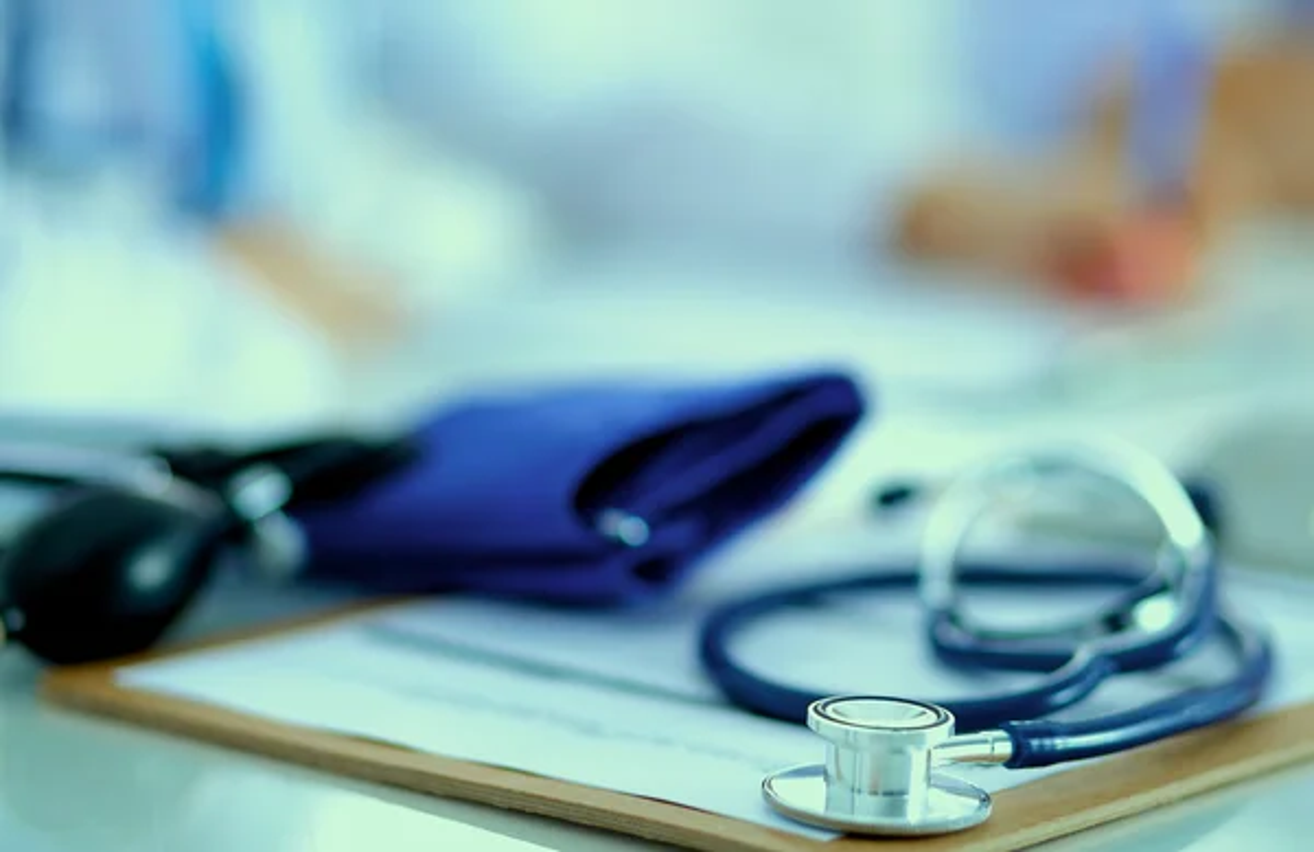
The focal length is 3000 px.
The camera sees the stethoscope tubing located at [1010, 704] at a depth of 26 inches.
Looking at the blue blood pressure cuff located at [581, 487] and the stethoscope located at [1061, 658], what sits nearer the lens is the stethoscope.
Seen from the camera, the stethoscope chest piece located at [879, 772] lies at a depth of 24 inches.
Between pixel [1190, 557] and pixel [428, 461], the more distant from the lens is pixel [428, 461].
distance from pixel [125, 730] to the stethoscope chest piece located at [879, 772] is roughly 8 inches
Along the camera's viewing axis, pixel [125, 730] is 28 inches out.
